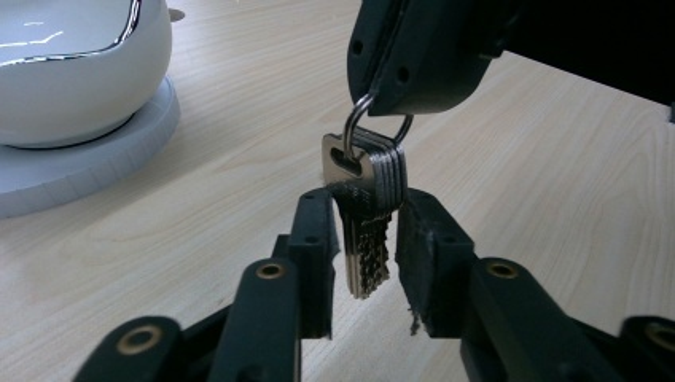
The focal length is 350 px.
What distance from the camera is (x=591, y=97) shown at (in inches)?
12.32

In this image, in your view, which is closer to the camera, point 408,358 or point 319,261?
point 319,261

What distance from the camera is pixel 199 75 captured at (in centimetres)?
27.9

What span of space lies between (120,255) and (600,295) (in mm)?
227

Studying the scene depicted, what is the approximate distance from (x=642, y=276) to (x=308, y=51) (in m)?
0.298

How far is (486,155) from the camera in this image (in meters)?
0.236

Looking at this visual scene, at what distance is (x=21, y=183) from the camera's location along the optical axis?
16.4 centimetres

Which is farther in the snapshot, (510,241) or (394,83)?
(510,241)

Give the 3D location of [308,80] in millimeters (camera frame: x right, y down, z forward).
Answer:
(-25, -93, 289)

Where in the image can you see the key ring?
(374, 126)

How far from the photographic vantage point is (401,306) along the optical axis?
0.499 feet

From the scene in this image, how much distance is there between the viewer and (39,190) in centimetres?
16.6

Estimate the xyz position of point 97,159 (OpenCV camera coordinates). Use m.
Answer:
(-0.126, -0.016, 0.180)

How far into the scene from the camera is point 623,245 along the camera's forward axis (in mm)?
188

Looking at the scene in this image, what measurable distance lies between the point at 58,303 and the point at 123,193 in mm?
63

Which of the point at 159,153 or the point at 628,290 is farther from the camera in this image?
the point at 159,153

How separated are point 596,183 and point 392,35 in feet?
0.720

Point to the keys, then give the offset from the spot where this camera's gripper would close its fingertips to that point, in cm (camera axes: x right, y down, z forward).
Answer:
(366, 215), offset (-0.2, -0.1, -2.2)

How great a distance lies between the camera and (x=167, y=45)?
188 mm
